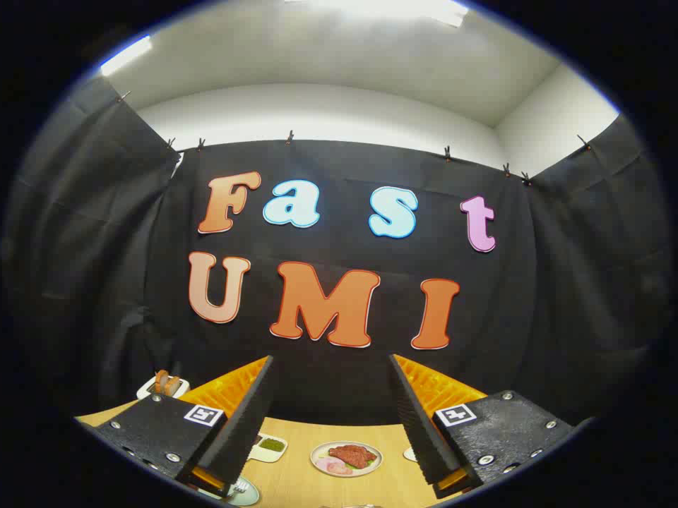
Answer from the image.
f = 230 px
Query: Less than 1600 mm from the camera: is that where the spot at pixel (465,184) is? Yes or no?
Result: yes
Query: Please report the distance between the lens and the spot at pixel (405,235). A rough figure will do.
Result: Looks like 822 mm.
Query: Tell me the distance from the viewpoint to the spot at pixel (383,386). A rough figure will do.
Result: The camera is 706 mm from the spot at pixel (383,386).
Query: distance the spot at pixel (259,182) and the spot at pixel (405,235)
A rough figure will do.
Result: About 643 mm, straight-line.
